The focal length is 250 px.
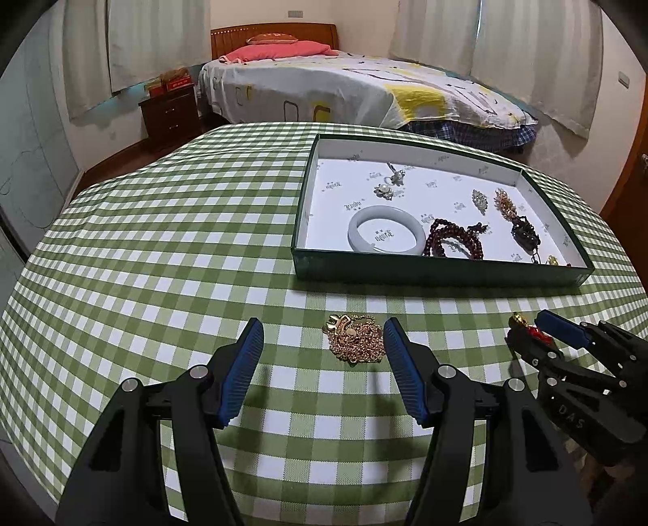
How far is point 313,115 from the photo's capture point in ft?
2.155

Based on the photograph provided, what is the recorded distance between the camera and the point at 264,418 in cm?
12.0

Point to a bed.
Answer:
(344,89)

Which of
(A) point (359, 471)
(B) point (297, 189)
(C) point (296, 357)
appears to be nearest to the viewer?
(A) point (359, 471)

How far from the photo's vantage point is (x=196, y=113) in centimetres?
157.1

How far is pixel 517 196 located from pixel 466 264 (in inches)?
10.02

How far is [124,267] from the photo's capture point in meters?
0.188

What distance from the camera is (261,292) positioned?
7.04 inches

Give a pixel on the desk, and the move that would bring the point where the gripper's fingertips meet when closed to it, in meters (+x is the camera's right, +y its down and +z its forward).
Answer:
[161, 263], offset (-0.149, -0.032, 0.063)

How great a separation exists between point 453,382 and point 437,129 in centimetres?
69.0

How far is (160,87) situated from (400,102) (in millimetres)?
1986

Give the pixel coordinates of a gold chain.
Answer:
(357,340)

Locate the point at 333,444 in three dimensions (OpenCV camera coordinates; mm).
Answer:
(5, 103, 111)

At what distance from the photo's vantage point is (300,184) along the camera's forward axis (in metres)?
0.274

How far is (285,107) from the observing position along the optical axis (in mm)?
756

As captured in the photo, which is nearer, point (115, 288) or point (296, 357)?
point (296, 357)

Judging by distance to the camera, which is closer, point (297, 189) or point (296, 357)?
point (296, 357)

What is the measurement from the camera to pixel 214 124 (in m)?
1.799

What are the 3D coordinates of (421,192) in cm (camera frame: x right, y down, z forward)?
(11.4, -8.0, 26.9)

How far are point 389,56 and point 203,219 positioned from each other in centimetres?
240.6
